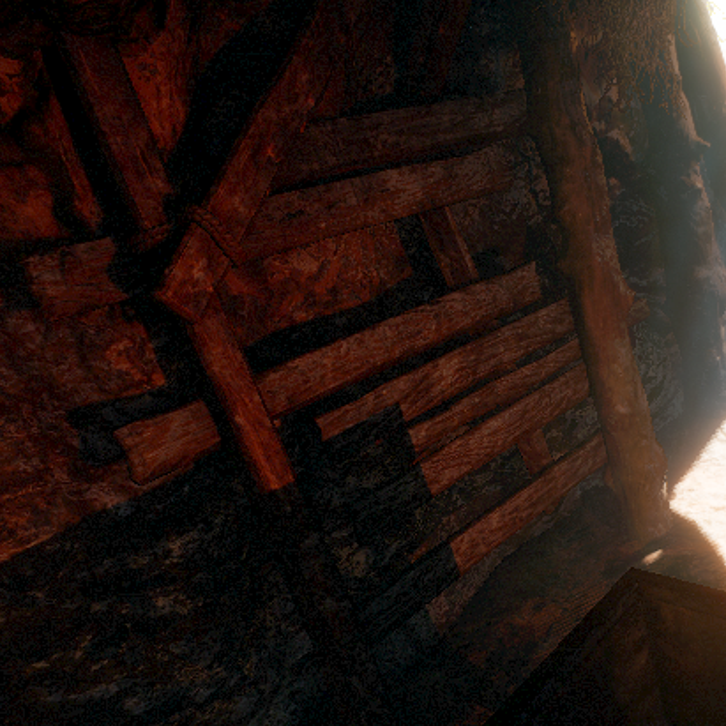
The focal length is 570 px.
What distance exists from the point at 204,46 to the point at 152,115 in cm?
51

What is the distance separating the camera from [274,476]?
244 cm

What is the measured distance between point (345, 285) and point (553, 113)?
5.43 feet

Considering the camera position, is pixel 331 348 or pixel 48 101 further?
pixel 331 348

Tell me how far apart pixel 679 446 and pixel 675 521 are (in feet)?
4.01

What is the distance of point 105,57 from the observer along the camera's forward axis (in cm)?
220

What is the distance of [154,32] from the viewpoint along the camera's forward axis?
2292mm

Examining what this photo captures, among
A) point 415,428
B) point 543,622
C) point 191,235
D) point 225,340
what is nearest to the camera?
point 191,235

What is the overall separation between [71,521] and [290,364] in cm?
122

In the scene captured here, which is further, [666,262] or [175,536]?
[666,262]

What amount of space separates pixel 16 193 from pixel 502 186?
98.4 inches

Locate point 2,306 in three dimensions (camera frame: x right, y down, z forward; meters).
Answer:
(-1.43, -0.21, 2.43)

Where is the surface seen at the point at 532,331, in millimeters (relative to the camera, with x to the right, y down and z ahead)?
(1105, -190, 3646)

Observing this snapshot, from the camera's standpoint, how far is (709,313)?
198 inches

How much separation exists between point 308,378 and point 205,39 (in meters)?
1.49

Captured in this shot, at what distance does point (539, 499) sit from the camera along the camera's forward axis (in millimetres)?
3600

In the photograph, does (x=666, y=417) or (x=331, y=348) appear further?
(x=666, y=417)

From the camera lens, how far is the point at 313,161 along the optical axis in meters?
2.84

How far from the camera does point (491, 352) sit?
3.44 metres

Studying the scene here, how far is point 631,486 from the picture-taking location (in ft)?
12.7

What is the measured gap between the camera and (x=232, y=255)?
7.28ft

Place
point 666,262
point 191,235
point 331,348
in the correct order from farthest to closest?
point 666,262 > point 331,348 > point 191,235

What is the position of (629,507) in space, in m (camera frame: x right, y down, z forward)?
(1.98, 1.08, 3.96)
